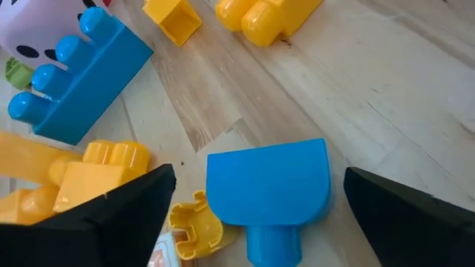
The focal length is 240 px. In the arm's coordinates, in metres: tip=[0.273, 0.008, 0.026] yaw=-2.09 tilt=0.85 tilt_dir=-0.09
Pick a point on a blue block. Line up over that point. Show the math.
Blue block: pixel (269, 186)
Going straight down, the gripper lands at: (264, 177)
Error right in the image ~ 0.002 m
Error up in the image ~ -0.005 m
Image right, in the arm's axes = (cos(yaw), sin(yaw)) = (cos(-2.09), sin(-2.09)) = (-0.496, -0.868)
Image up, in the arm's axes = (-sin(yaw), cos(yaw)) = (0.868, -0.496)
Move = error right * image right + error up * image up = 0.002 * (-0.496, -0.868) + (-0.005) * (0.868, -0.496) = (-0.005, 0.001) m
Target = tip + move = (0.273, 0.008) + (-0.005, 0.001) = (0.268, 0.009) m
Length of the move = sqrt((-0.005)**2 + 0.001**2) = 0.005 m
Already lined up (within 0.02 m)? 0.005 < 0.02, so yes
